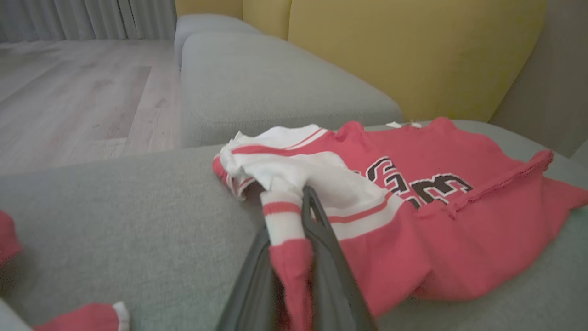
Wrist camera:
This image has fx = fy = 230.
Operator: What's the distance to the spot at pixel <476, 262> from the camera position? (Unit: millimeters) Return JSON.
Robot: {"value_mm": 155}
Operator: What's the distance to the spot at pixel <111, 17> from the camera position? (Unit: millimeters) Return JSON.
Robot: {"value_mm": 2401}
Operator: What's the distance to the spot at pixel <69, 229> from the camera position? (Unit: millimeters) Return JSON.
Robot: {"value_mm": 164}
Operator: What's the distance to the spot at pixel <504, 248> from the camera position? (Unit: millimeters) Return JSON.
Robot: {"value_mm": 170}
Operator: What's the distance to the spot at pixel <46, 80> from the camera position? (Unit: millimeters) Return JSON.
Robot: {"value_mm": 1358}
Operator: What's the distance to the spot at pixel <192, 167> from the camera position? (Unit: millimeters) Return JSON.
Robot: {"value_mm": 242}
